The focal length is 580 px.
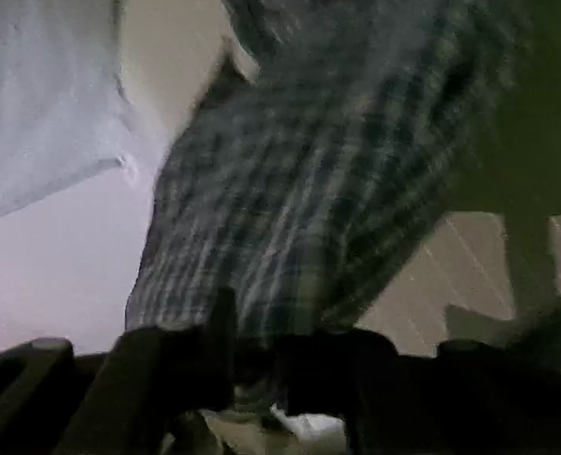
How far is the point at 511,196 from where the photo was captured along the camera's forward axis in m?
0.300

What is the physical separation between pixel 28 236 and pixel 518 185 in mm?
1063

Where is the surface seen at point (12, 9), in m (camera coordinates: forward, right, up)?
(0.630, -0.329, 0.262)

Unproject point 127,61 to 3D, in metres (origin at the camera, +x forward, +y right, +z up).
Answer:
(0.830, -0.229, 0.246)

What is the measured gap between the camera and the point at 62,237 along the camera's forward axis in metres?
1.156

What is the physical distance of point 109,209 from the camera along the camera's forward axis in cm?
119.2

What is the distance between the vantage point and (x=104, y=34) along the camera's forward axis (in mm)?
788

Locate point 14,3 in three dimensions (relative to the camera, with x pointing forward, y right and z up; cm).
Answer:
(62.3, -32.4, 26.7)

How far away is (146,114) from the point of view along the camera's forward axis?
2.797 feet

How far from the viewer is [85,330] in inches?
44.12

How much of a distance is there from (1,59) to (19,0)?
0.099 meters

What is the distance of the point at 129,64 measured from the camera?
2.717ft

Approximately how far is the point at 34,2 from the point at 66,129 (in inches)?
12.67

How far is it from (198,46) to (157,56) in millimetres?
148

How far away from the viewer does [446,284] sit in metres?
0.384

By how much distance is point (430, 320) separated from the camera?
0.417 meters

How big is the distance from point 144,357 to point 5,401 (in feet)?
0.076
